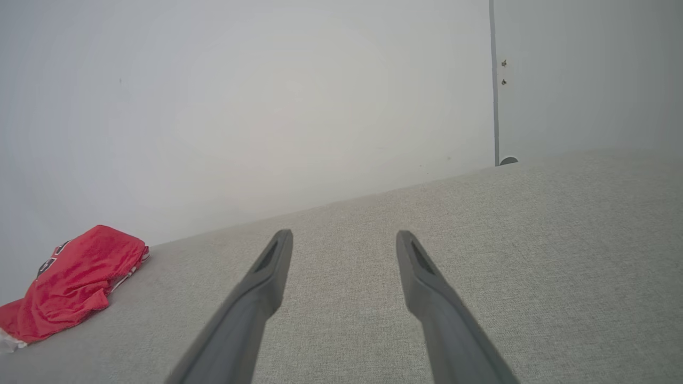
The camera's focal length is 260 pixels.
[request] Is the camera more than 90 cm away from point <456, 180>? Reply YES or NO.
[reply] NO
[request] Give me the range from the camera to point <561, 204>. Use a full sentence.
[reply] Relative to the camera, point <561, 204> sits at a depth of 29.0 cm.
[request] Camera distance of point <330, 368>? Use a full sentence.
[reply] The distance between the camera and point <330, 368> comes out to 20.5 cm.
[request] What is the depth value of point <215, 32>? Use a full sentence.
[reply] In this image, the depth of point <215, 32> is roughly 51.0 cm.
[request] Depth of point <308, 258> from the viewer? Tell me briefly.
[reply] Measured from the camera, point <308, 258> is 32.6 cm away.
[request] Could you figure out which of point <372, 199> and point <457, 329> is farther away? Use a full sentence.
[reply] Measured from the camera, the farther of point <372, 199> and point <457, 329> is point <372, 199>.
